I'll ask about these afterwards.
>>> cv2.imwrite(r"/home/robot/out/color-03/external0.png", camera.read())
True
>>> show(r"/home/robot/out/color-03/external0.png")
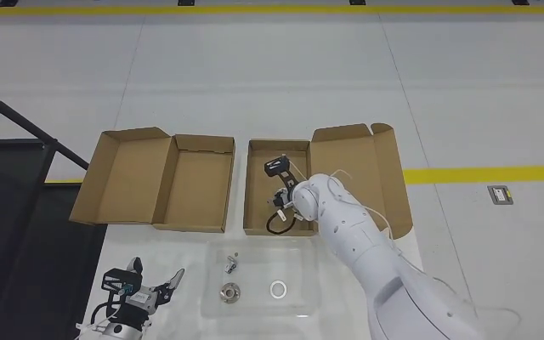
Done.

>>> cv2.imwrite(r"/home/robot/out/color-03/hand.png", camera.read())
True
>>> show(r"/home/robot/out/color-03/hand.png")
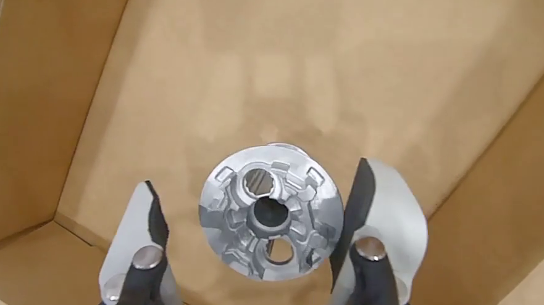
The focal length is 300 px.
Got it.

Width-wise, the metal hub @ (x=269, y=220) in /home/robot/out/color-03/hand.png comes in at 2 in.
